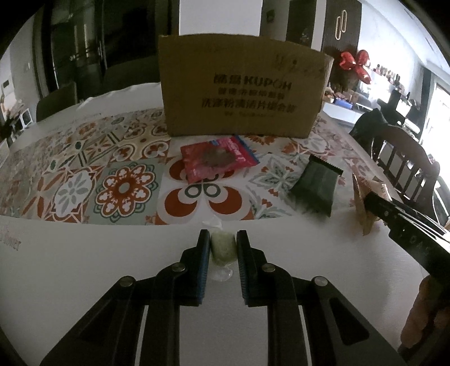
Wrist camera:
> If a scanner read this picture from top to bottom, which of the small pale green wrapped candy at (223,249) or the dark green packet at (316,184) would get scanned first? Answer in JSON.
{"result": "the dark green packet"}
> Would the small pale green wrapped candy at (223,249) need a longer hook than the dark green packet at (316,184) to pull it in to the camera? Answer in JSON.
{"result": "no"}
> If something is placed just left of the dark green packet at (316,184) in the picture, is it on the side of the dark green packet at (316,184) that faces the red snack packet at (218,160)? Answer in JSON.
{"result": "yes"}
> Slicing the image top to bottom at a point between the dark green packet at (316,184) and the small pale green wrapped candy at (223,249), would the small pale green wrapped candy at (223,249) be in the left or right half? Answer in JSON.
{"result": "left"}
